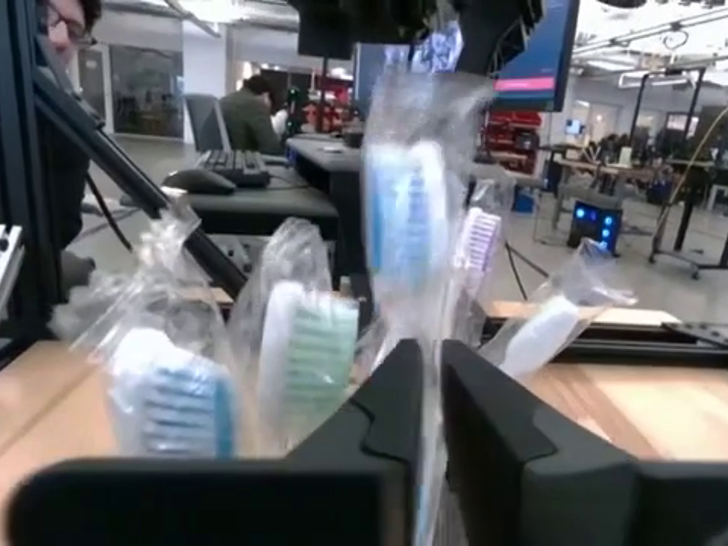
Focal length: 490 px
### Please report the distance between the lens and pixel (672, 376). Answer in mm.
Depth: 504 mm.

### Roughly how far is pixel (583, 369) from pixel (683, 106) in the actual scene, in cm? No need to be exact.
About 500 cm.

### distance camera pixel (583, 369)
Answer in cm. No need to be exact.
Roughly 51 cm from the viewpoint.

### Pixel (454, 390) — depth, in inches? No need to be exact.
3 in, roughly.

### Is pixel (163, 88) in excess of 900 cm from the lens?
no

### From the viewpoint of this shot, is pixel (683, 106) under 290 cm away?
no

